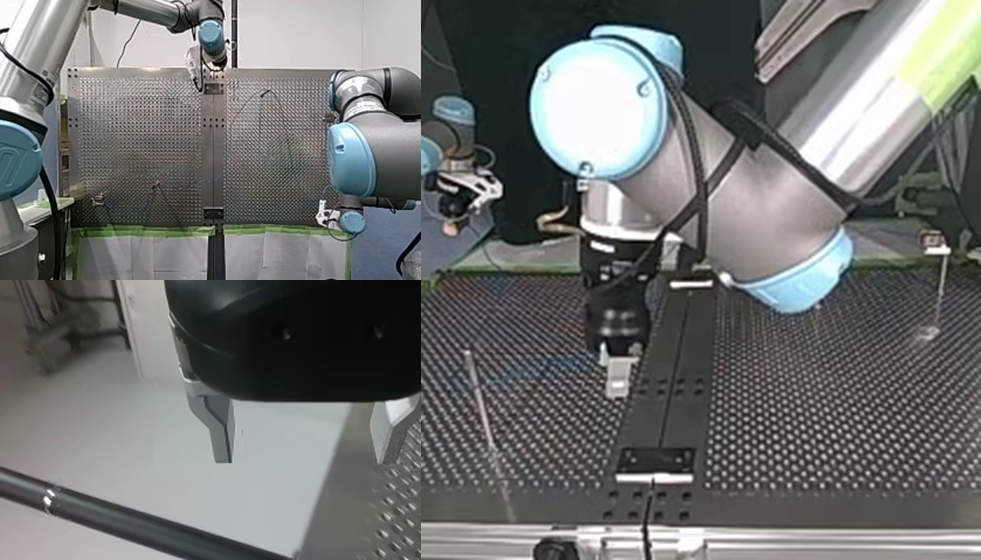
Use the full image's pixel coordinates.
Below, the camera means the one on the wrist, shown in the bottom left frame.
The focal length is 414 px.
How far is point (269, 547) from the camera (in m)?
1.14
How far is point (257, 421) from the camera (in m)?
1.58
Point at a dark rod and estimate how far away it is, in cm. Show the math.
Location: (135, 524)
Endpoints: (126, 539), (135, 510)
Size in the image = sqrt((135 - 126)^2 + (539 - 510)^2) = 30 px
True size ≈ 2.8 cm
Depth = focal length * true size / size in the image = 414 * 2.8 / 30 = 38.6 cm
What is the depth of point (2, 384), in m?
1.76
